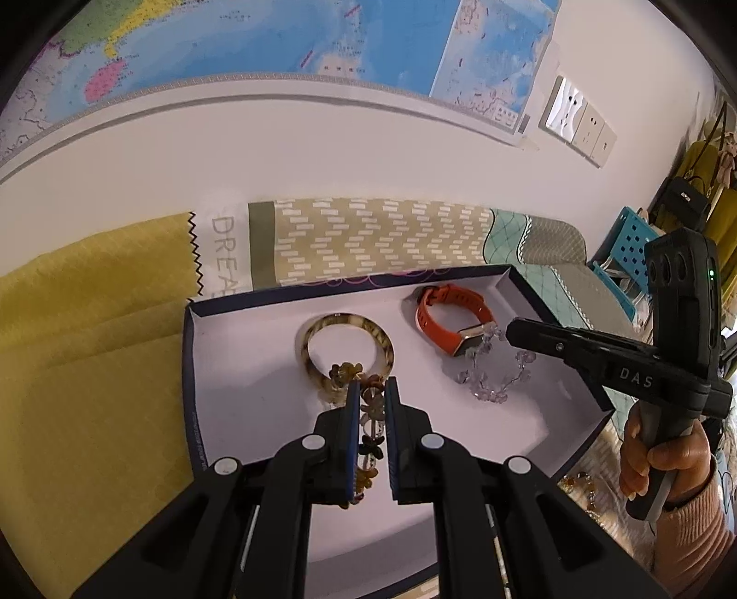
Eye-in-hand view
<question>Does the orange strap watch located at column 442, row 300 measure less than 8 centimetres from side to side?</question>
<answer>yes</answer>
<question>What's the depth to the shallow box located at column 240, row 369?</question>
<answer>around 16.4 centimetres</answer>
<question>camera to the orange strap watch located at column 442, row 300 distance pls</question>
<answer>around 24.4 centimetres</answer>
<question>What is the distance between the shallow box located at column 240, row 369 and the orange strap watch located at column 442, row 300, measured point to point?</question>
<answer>around 17.4 centimetres</answer>
